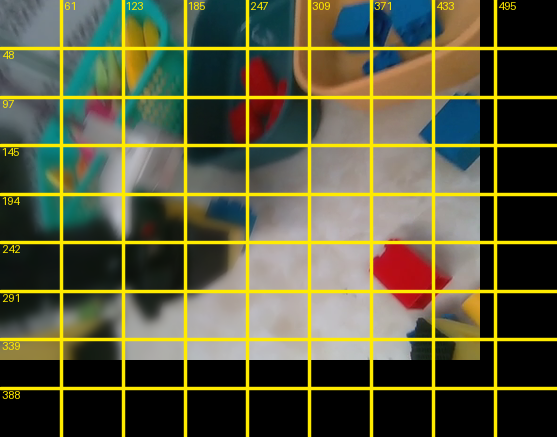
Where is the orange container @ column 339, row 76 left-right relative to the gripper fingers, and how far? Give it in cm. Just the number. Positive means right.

+7.4

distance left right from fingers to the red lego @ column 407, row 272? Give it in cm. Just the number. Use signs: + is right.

+9.7

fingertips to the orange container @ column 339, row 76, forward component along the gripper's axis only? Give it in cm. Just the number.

30.8

